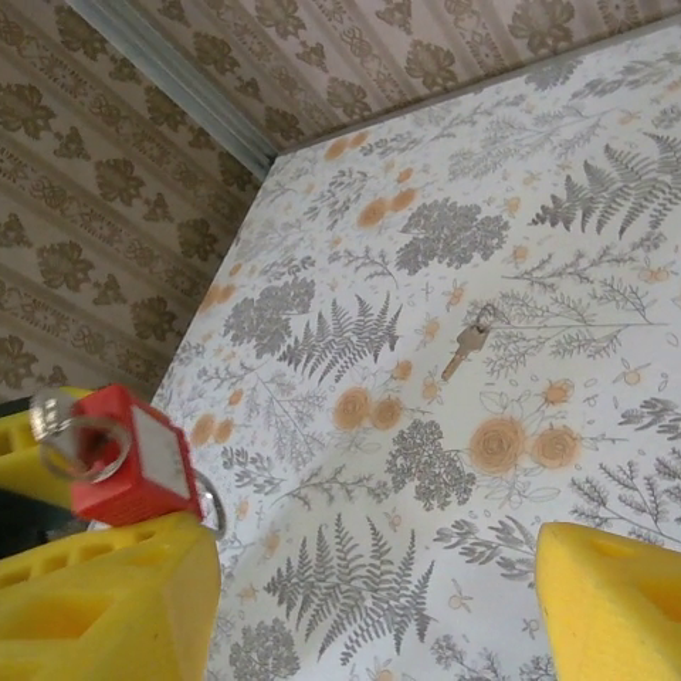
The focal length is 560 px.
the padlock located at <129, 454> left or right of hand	Left
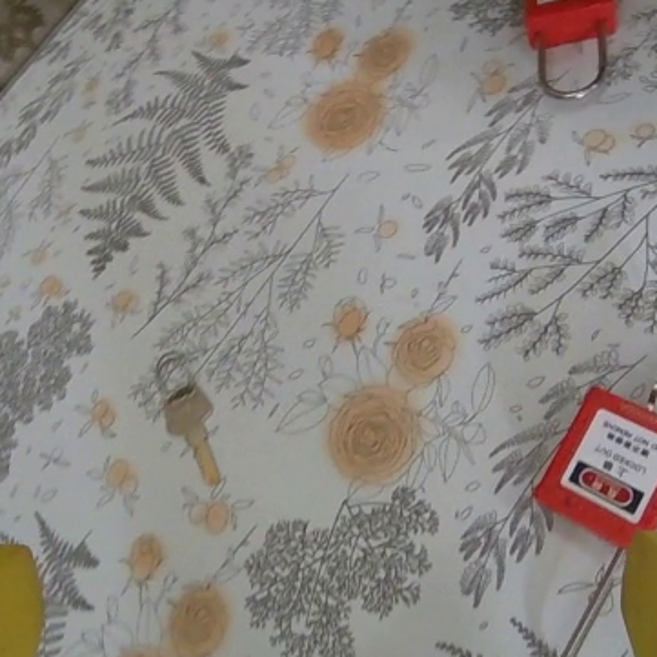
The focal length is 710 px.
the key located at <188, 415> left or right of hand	Left
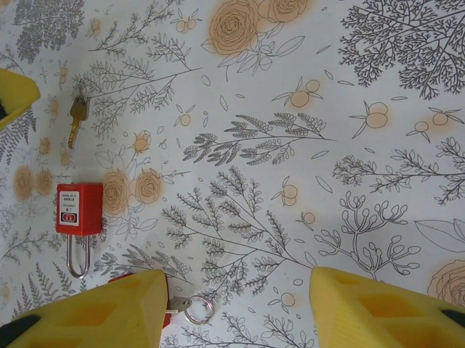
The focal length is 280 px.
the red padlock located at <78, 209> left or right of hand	Left
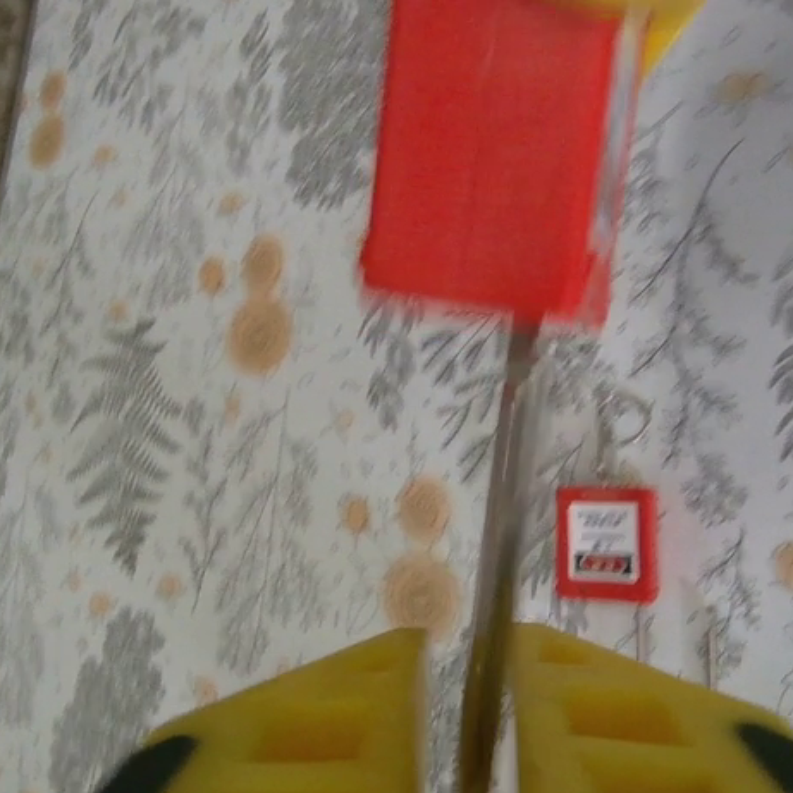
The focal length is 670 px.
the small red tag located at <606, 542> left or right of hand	Right
